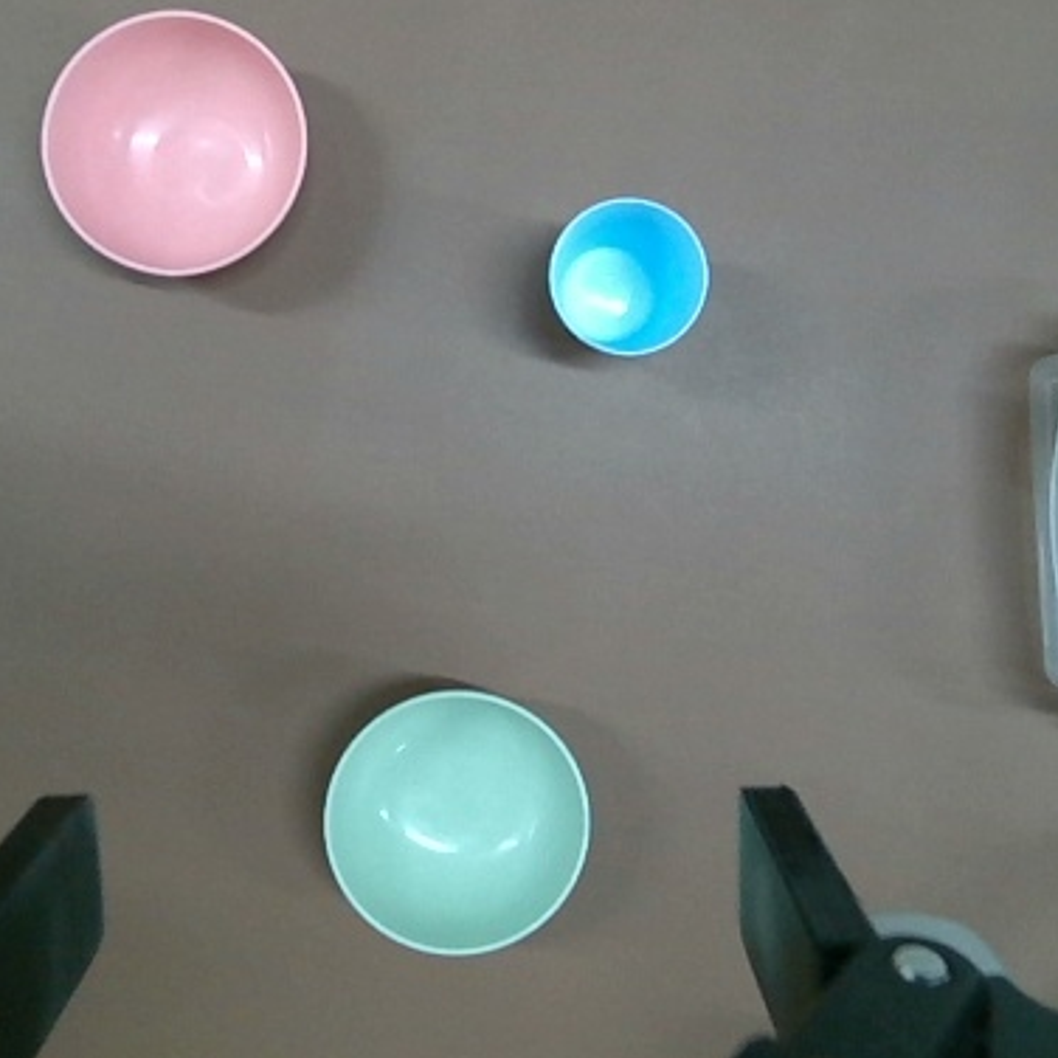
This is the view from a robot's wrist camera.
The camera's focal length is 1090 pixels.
<question>Of the two objects the green bowl at pixel (x=460, y=823) and the blue bowl at pixel (x=628, y=263), which is shorter lengthwise in real life?
[A] the green bowl [B] the blue bowl</question>
<answer>[B]</answer>
<question>To put the blue bowl at pixel (x=628, y=263) where the green bowl at pixel (x=460, y=823) is, should it go right or left in the photo?
[A] left [B] right</question>
<answer>[A]</answer>
<question>In the wrist camera image, which vertical direction is the blue bowl at pixel (x=628, y=263) from the green bowl at pixel (x=460, y=823)? Pick down or up.
[A] up [B] down</question>
<answer>[A]</answer>
